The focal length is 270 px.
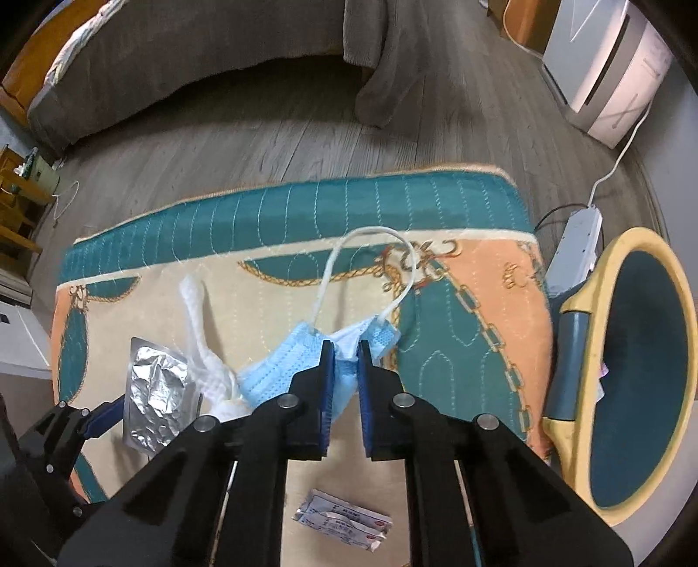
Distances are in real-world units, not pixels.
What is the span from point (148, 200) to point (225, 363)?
1.968 ft

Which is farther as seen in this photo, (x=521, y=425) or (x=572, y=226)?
(x=572, y=226)

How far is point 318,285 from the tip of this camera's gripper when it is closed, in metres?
0.05

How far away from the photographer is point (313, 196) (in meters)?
0.17

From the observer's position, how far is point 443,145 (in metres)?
0.47

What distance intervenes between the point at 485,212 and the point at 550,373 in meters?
0.12

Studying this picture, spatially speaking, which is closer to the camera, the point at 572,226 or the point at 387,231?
the point at 387,231

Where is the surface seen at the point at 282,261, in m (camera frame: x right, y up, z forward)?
(-0.039, 0.015, 0.164)

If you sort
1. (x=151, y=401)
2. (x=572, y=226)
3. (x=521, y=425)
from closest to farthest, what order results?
(x=521, y=425) → (x=151, y=401) → (x=572, y=226)

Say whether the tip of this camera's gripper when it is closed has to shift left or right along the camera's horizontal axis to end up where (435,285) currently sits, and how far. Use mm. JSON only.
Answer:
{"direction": "right", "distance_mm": 52}

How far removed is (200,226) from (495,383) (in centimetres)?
22.3

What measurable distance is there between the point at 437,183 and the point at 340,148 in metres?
0.38

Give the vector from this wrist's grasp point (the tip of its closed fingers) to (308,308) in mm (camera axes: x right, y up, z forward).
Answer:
(-23, 23, 30)

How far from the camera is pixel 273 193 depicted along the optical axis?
0.17 meters

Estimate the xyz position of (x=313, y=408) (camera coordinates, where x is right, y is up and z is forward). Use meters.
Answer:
(-0.010, -0.038, 0.076)

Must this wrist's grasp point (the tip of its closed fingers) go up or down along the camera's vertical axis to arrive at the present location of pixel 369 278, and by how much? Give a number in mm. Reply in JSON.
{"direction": "up", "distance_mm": 40}

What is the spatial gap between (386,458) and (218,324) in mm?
140

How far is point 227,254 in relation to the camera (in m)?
0.17

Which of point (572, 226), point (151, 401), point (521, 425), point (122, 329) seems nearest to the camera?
point (521, 425)

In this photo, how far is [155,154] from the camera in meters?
0.56

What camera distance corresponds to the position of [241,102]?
22.21 inches

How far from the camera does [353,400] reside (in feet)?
0.48

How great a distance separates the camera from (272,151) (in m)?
0.50

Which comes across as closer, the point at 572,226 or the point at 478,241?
the point at 478,241

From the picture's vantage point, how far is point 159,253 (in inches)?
6.90

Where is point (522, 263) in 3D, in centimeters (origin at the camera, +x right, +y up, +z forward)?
(11.7, 1.5, 14.9)

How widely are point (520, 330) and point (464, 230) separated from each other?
72 mm
